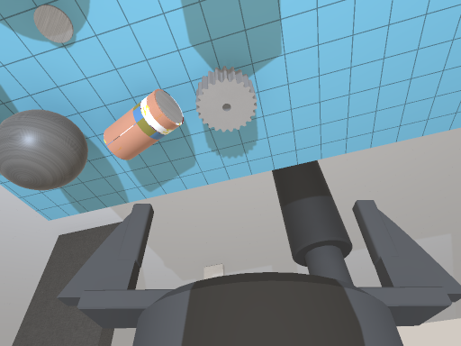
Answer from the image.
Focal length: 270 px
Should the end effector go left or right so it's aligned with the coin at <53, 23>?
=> left
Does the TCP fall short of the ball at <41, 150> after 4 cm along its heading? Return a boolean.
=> True
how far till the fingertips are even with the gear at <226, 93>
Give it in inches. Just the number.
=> 4.4
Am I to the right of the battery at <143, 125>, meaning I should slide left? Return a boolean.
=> True
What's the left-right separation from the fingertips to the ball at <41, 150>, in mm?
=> 145 left
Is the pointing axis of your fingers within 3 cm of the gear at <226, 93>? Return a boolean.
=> True
